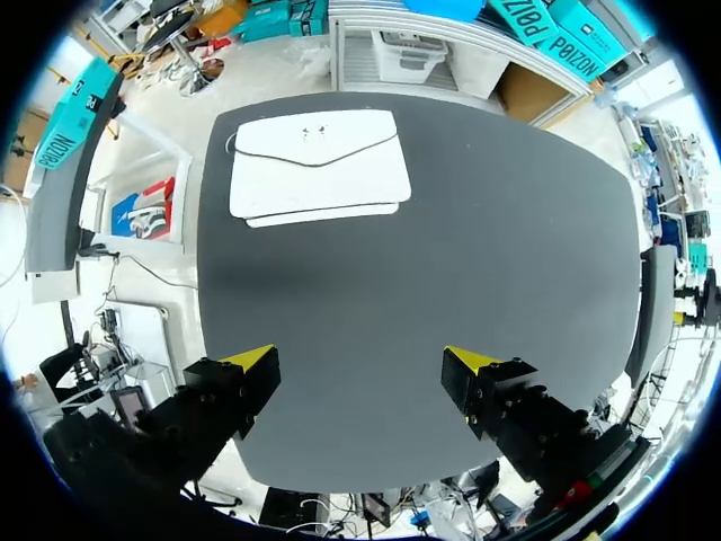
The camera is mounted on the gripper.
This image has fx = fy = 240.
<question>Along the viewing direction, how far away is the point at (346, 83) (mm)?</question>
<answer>Depth: 951 mm.</answer>
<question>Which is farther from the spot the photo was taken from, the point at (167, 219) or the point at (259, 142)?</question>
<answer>I'd go with the point at (167, 219).</answer>
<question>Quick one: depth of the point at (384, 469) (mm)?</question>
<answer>Close to 311 mm.</answer>
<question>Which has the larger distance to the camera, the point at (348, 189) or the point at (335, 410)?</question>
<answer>The point at (335, 410) is further.</answer>
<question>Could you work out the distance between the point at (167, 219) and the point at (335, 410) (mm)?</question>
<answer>1280 mm</answer>
